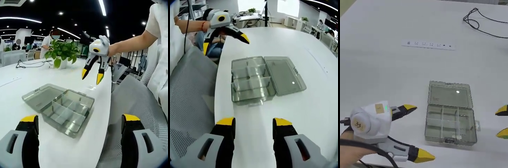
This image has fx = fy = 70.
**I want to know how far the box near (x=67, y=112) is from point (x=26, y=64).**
864 mm

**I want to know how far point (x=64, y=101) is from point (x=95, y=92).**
195 mm

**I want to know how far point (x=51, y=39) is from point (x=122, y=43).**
1570 mm

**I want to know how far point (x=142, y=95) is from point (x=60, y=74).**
550 mm

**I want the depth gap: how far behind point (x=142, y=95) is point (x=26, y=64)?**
455 mm

